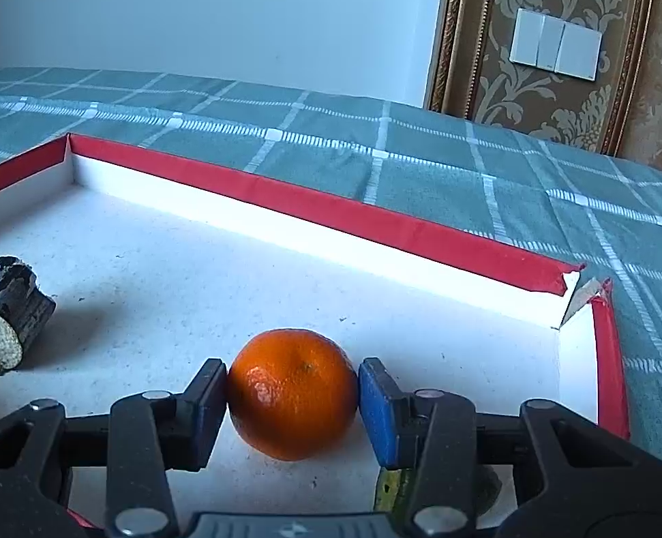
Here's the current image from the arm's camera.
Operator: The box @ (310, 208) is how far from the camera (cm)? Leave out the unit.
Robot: 26.2
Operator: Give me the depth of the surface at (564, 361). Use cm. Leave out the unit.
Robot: 22.0
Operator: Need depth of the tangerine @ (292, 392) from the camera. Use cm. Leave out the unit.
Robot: 13.6
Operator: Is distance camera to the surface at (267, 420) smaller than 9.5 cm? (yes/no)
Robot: no
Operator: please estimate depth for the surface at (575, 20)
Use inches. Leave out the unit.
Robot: 27.9
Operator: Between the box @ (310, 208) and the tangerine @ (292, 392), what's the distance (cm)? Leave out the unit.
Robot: 14.2
